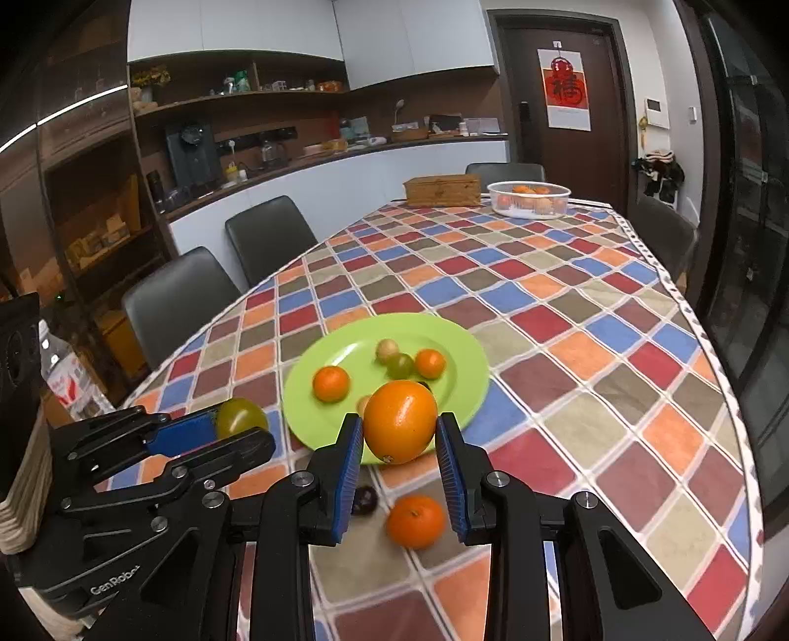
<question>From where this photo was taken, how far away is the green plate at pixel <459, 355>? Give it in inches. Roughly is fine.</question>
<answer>13 inches</answer>
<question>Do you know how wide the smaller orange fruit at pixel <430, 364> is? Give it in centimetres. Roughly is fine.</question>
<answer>3 centimetres</answer>
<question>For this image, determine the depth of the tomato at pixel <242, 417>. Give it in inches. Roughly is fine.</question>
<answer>5 inches</answer>
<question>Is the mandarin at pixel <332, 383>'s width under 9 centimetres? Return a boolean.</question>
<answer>true</answer>
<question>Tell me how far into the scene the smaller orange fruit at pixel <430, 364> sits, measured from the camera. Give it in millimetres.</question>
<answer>307 millimetres</answer>
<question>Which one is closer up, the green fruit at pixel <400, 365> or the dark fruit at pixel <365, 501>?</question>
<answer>the dark fruit</answer>
